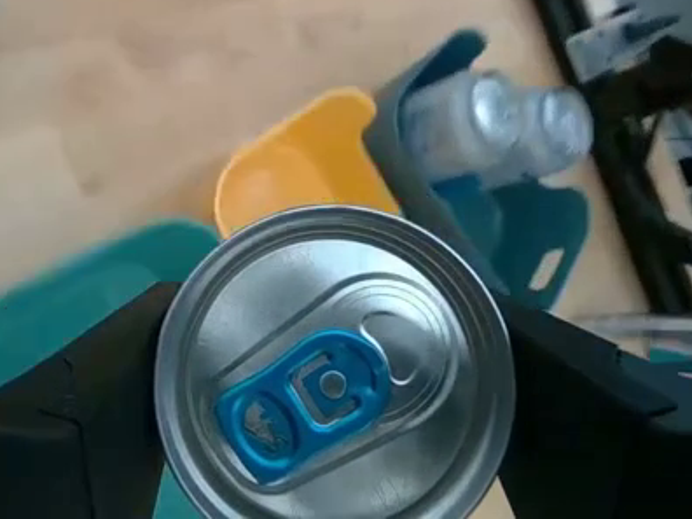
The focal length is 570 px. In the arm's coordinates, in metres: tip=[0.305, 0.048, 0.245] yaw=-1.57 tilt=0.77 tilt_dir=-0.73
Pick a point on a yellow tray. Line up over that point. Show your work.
Yellow tray: pixel (306, 166)
Where the gripper would land: (315, 308)
Offset right in the picture ≈ 0.185 m
Offset up in the picture ≈ 0.114 m
Picture right, in the arm's axes = (cos(yaw), sin(yaw)) = (cos(-1.57), sin(-1.57)) = (0.001, -1.000)
Picture up, in the arm's axes = (-sin(yaw), cos(yaw)) = (1.000, 0.001)
Move = offset right × picture right + offset up × picture up = 0.185 × (0.001, -1.000) + 0.114 × (1.000, 0.001) = (0.114, -0.185) m
Goal = tip + move = (0.305, 0.048) + (0.114, -0.185) = (0.419, -0.137) m
Length of the move = √(0.114² + (-0.185)²) = 0.217 m
Lined up before the move (within 0.02 m)? 0.217 ≥ 0.02, so no
